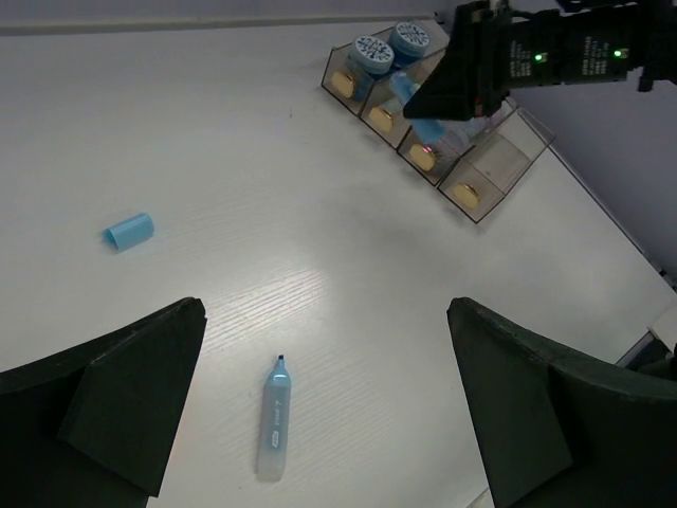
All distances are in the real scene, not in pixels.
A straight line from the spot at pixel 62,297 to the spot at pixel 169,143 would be 21.1 cm long.
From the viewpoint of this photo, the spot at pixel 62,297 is 35.9 cm away.
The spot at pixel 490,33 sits 35.1 cm from the camera.
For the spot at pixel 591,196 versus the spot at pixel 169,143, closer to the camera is the spot at pixel 169,143.
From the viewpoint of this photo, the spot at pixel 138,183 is 43.9 cm away.
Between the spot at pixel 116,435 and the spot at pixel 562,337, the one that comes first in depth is the spot at pixel 116,435.
